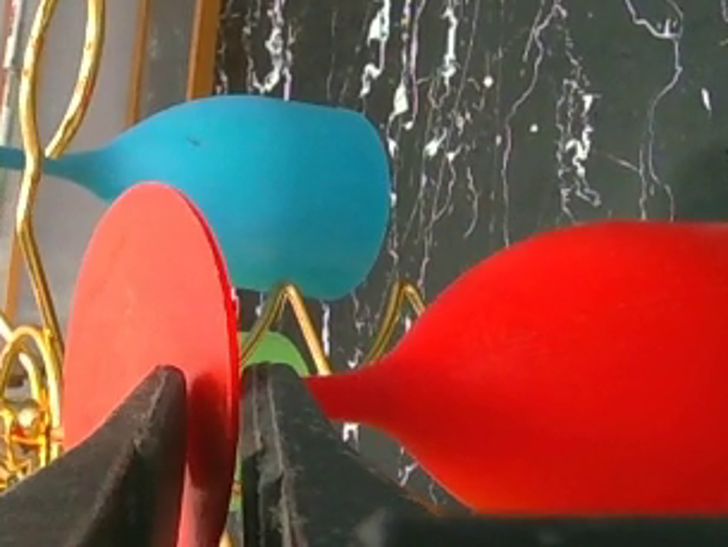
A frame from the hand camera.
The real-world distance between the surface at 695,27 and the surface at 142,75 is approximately 648 mm.
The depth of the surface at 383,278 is 612 mm.
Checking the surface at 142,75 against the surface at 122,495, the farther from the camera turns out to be the surface at 142,75.
